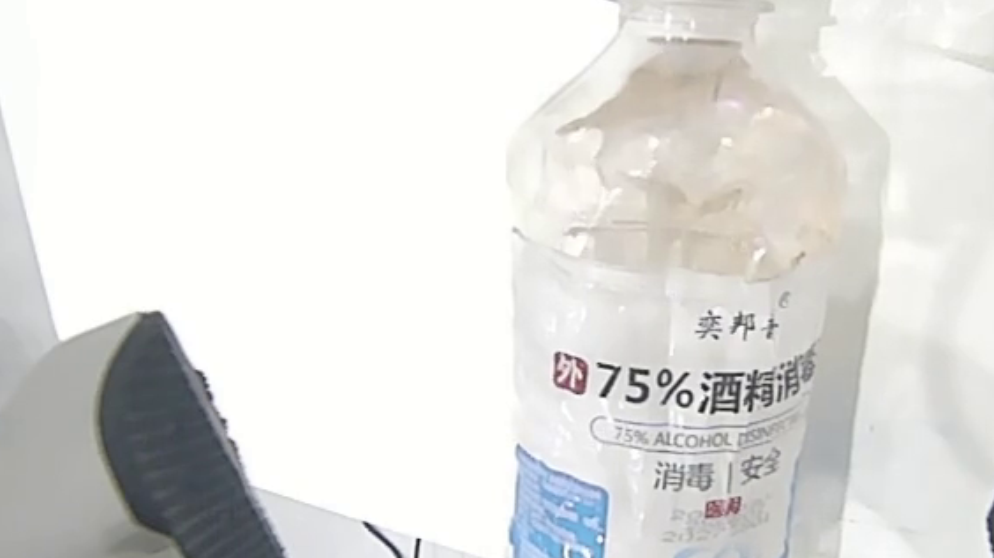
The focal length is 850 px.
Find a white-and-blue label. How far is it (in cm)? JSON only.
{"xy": [667, 395], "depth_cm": 15.2}
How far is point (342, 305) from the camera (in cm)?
26.2
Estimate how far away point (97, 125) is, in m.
0.283
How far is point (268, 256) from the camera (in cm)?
26.9
